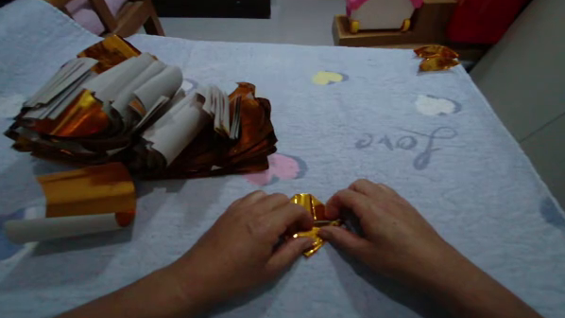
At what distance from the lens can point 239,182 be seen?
13.77 inches

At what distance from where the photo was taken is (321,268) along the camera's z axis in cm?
29.8

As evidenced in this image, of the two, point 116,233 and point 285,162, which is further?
point 285,162

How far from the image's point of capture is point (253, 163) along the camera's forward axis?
0.35 meters

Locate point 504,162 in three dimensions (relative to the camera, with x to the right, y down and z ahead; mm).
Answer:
(283, 4, 380)

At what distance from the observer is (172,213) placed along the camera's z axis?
0.33 m

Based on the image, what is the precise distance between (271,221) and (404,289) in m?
0.13

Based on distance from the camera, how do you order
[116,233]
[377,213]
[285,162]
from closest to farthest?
[377,213] → [116,233] → [285,162]

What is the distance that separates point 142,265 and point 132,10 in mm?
932

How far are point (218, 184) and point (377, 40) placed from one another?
963 mm

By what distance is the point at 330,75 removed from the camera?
0.48 meters

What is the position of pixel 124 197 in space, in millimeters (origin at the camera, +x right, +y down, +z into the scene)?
(-173, 54, 335)

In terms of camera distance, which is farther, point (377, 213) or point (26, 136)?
point (26, 136)

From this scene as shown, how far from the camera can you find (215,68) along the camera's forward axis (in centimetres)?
48.7

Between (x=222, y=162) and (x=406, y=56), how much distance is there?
1.408ft

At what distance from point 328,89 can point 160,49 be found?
12.88 inches

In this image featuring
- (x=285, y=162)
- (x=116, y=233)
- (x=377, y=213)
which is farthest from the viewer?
(x=285, y=162)

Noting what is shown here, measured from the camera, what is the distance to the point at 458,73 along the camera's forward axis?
0.49 meters

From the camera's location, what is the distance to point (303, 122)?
16.17 inches

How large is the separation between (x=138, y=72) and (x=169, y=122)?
0.08 m

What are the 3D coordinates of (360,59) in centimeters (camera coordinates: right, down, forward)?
(14.4, -24.4, 51.1)

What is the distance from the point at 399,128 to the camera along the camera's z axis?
0.41m
